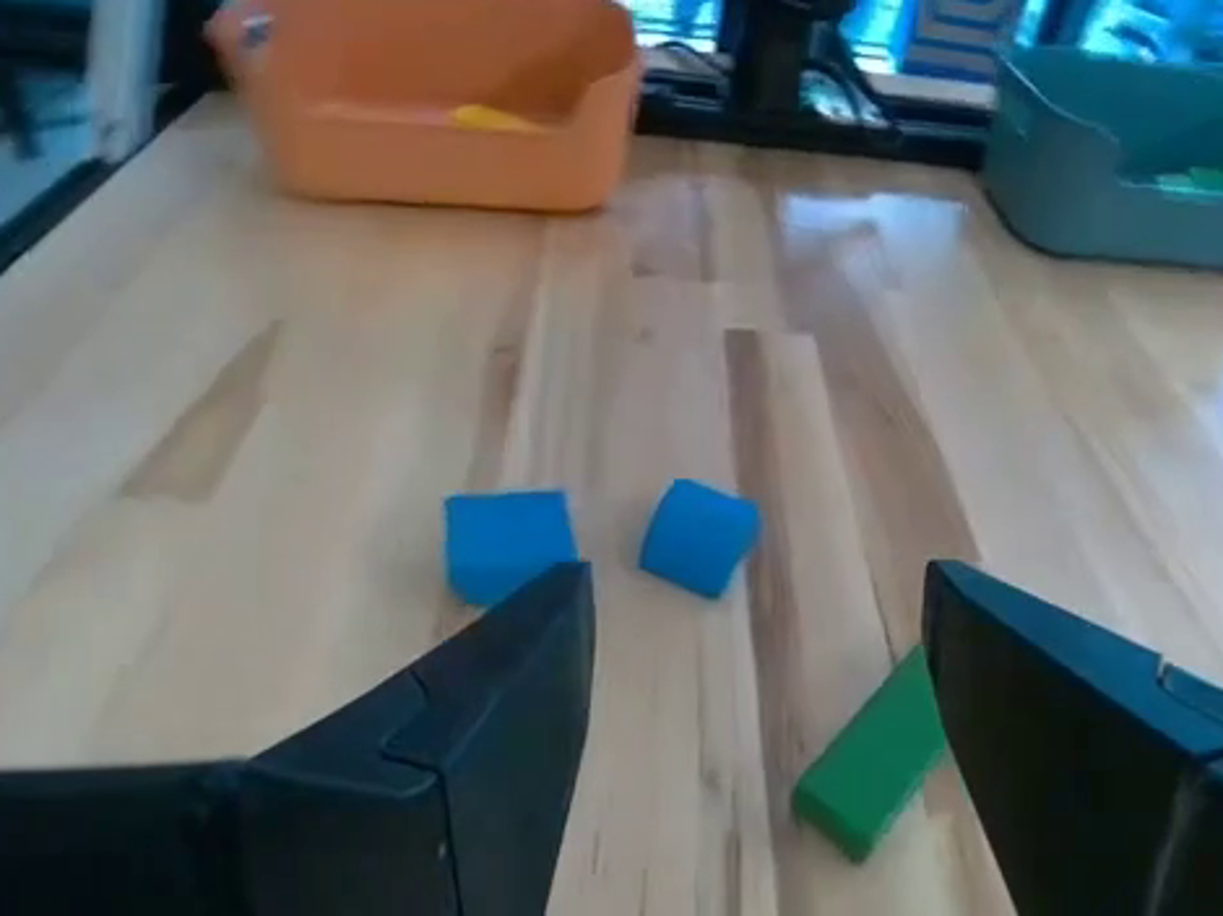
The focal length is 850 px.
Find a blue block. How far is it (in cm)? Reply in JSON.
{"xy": [706, 524], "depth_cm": 28.0}
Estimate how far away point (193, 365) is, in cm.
33.2
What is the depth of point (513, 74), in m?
0.508
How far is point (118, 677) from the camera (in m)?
0.232
